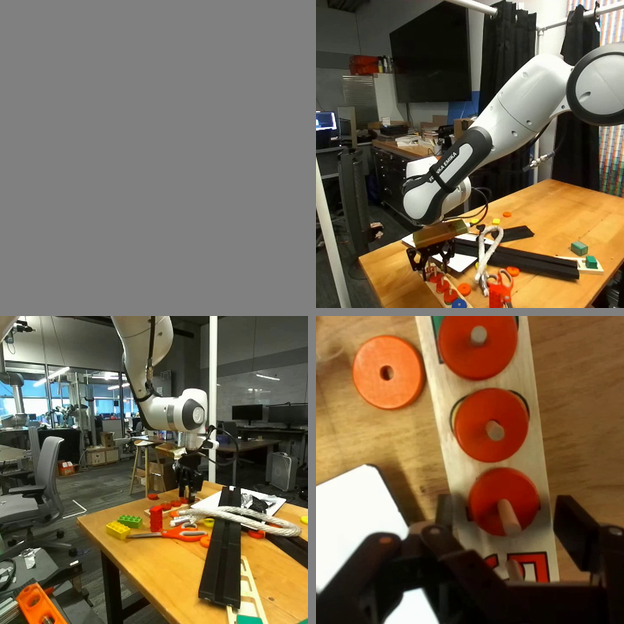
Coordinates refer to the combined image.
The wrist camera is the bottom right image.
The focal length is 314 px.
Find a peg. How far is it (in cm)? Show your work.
Location: (507, 517)
Edge pixels: (501, 499), (514, 533)
Apparent span = √((514 - 501)² + (533 - 499)²) = 36 px
Real span ≈ 1.7 cm
Depth = focal length × real span / apparent span = 314 × 1.7 / 36 = 14.8 cm
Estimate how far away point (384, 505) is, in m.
0.161
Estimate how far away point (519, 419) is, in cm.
14.2
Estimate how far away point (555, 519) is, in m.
0.168
